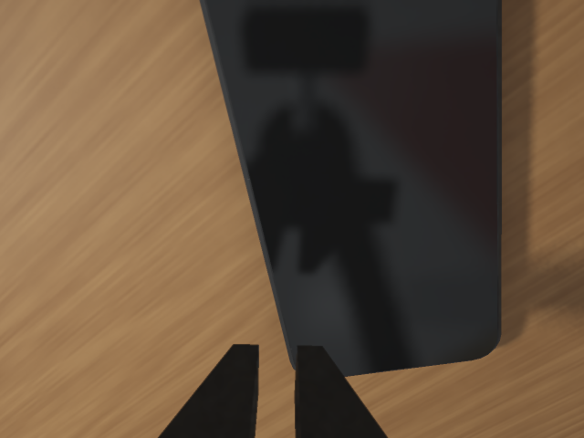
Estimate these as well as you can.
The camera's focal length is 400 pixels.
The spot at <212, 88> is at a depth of 11.1cm.
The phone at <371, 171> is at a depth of 11.0cm.
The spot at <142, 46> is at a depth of 10.8cm.
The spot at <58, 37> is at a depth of 10.7cm.
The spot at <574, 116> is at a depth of 11.1cm.
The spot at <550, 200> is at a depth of 12.1cm.
